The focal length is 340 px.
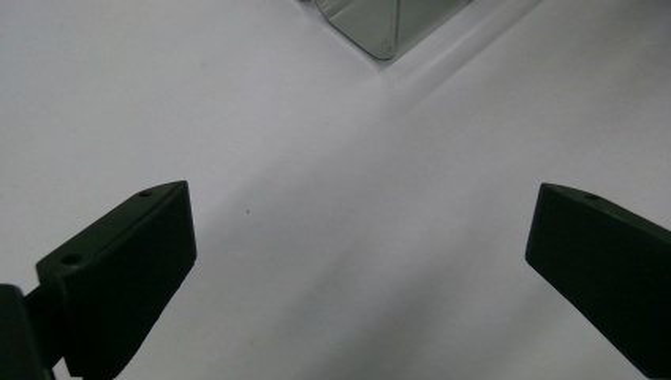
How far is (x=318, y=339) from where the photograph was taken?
129 mm

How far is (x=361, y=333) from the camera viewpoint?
0.128m

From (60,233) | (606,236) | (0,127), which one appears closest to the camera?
(606,236)

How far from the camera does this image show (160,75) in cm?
18.6

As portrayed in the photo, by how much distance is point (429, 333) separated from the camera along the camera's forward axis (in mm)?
126

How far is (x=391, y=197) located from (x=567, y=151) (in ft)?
0.253

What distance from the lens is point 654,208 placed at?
5.24 inches

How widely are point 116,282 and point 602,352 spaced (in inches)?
5.85

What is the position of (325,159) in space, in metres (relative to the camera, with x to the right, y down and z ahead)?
(-0.005, -0.014, 0.156)

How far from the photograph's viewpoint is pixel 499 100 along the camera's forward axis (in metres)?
0.157

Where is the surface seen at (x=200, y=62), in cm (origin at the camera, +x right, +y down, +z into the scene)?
(-7.3, -6.9, 18.6)

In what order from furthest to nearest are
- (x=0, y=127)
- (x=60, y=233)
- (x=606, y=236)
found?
(x=0, y=127) > (x=60, y=233) > (x=606, y=236)

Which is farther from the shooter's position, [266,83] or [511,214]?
[266,83]

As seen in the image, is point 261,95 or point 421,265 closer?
point 421,265

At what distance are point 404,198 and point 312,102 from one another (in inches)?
2.59

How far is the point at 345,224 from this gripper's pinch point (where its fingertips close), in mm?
35

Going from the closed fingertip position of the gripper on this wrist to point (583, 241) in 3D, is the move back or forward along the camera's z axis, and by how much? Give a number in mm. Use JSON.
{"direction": "back", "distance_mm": 38}

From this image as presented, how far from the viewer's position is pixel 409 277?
134 mm

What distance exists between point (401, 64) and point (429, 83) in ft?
0.059

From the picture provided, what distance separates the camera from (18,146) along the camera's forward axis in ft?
0.584

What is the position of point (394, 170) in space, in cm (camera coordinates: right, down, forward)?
(2.6, -0.9, 15.0)

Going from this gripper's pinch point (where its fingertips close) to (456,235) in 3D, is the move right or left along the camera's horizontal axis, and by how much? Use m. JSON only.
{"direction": "right", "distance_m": 0.039}

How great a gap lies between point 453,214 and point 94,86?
0.199 metres

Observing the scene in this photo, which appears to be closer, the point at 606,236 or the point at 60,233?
the point at 606,236

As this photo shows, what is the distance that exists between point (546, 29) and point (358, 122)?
0.106 meters

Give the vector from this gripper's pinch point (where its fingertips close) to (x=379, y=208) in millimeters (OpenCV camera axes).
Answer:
(8, 6, 33)

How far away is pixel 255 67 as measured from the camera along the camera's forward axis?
180 mm
